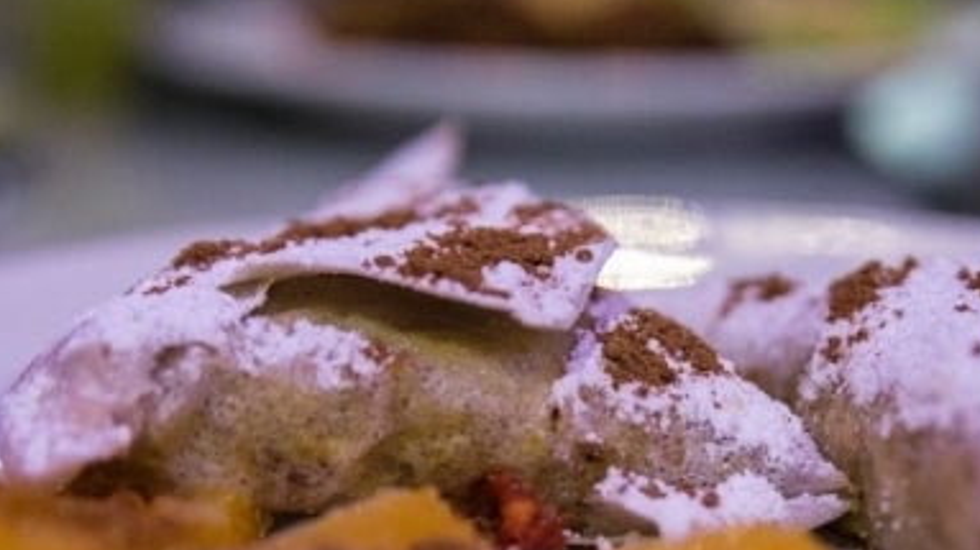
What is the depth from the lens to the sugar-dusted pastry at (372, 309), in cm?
30.1
